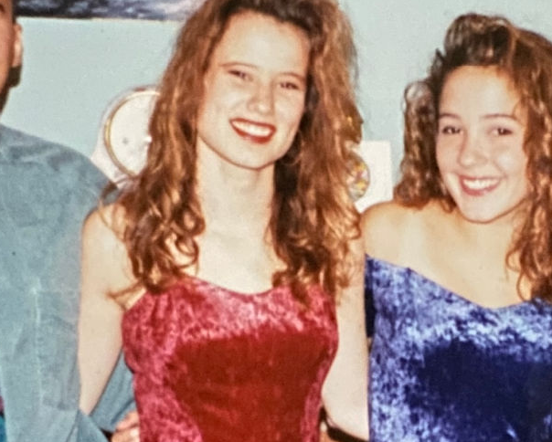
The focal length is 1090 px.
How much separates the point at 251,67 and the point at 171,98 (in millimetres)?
171

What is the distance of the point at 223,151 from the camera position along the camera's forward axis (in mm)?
1902

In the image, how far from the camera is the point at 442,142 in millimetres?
2002

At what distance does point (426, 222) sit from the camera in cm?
204

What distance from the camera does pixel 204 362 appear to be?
1.84 m

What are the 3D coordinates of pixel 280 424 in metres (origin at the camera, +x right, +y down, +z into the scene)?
(0.01, 0.35, 1.87)

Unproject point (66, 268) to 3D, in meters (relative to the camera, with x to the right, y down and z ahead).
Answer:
(-0.36, 0.08, 1.92)

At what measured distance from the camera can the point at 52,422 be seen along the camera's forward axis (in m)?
1.86

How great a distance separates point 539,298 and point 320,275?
40 cm

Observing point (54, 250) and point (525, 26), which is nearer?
point (54, 250)

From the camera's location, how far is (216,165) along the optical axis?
78.2 inches

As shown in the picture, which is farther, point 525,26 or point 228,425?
point 525,26

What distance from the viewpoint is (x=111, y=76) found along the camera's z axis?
8.63ft

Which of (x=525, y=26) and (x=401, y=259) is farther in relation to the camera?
(x=525, y=26)

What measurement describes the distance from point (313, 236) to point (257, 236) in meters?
0.10

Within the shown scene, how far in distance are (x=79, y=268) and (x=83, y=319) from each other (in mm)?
90

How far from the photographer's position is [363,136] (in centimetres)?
268

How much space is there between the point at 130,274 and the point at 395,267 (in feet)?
1.57

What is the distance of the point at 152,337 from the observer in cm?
186

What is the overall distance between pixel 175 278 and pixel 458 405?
540 mm

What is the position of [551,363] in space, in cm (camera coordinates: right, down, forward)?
(49, 25, 191)
